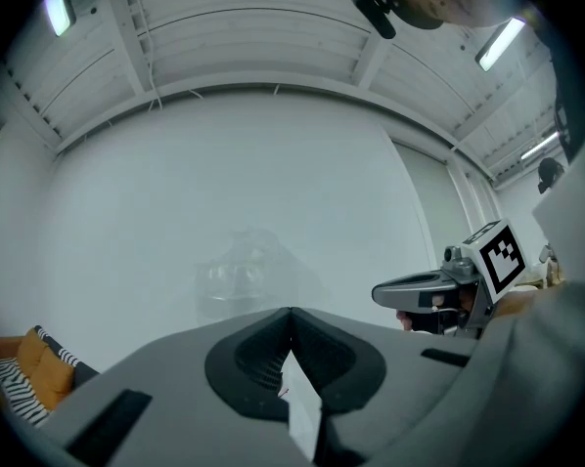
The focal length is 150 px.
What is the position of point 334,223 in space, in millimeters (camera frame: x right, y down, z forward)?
(198, -50, 690)

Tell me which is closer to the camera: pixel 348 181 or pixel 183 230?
pixel 183 230

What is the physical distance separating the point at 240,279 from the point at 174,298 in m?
0.31

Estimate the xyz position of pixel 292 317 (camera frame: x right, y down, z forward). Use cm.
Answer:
(0.0, 6.2, 10.0)

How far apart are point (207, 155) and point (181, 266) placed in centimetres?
61.1

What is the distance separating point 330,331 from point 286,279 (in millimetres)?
531

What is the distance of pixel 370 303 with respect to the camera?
0.60m

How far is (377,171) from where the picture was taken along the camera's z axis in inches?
33.96

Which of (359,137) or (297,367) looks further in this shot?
(359,137)

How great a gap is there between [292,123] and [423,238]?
115.6 centimetres

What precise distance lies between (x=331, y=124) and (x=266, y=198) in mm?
819

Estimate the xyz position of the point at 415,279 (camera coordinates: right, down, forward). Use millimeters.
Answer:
(174, 65, 169)

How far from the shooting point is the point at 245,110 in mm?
882

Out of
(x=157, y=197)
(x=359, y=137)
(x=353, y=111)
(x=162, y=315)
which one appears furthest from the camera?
(x=353, y=111)

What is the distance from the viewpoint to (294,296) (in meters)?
0.56

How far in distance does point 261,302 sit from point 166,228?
0.56 meters

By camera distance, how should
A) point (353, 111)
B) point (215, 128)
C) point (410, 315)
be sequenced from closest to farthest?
point (410, 315)
point (215, 128)
point (353, 111)

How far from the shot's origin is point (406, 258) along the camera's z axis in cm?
70.1

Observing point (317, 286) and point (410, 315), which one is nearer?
point (410, 315)

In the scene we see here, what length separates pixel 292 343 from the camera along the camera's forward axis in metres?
0.10

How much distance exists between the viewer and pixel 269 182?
0.71 meters

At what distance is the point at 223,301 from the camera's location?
0.50 m

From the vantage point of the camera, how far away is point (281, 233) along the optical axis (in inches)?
25.14
